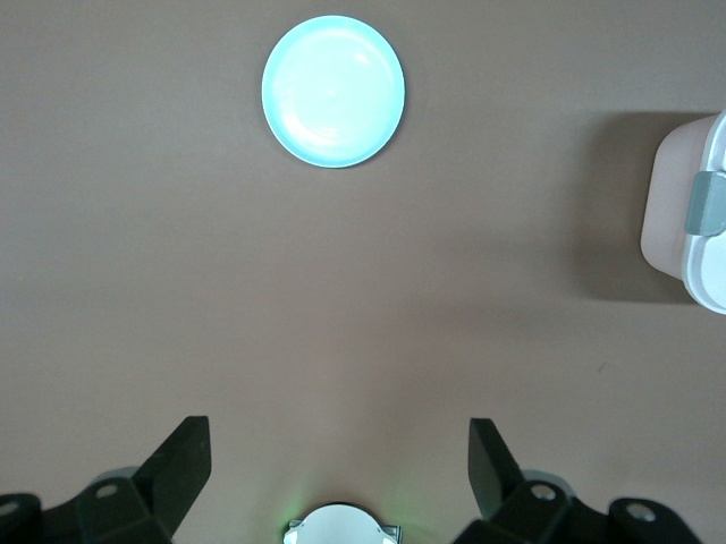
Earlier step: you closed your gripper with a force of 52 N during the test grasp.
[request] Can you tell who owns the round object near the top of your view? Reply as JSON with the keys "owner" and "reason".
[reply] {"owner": null, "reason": "I can't tell who owns it from a photo."}
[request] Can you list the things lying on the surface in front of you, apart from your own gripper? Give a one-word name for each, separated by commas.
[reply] plate, container
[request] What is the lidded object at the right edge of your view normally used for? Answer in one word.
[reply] Storage
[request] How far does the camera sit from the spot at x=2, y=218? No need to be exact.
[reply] 64 cm.
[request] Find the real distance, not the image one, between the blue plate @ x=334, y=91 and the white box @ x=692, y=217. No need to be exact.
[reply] 44 cm.
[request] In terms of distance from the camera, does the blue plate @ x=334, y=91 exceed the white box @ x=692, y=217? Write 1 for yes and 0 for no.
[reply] 1
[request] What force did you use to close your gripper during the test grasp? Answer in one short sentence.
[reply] I used a force of 52 N.
